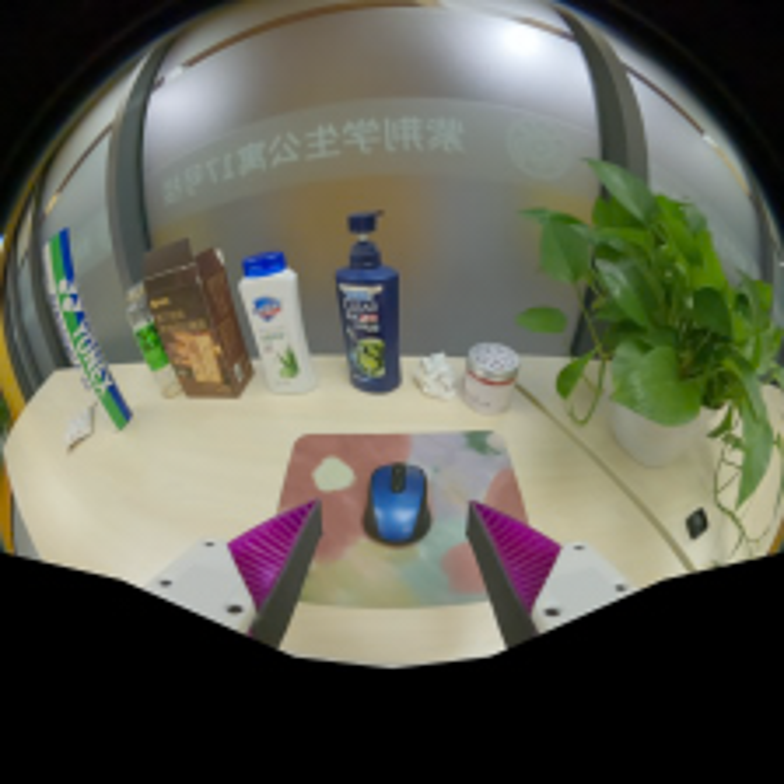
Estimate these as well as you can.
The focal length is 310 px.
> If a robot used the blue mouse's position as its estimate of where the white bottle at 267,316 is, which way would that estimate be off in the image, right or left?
right
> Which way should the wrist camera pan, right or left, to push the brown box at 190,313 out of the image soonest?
right
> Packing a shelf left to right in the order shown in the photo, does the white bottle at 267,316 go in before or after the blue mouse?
before
